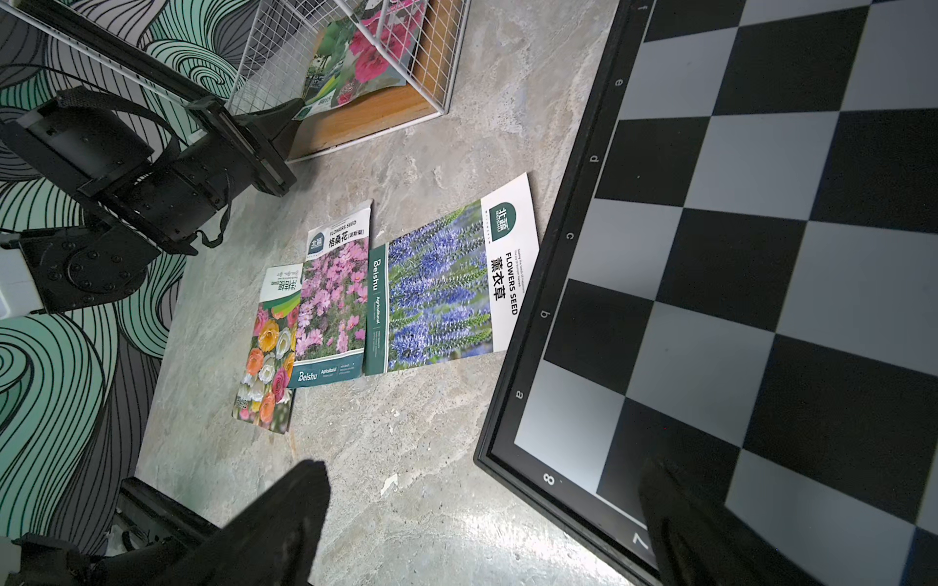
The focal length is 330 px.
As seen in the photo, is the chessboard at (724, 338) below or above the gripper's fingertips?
above

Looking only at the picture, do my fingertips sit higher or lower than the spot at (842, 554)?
higher

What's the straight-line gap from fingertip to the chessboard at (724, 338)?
103 millimetres

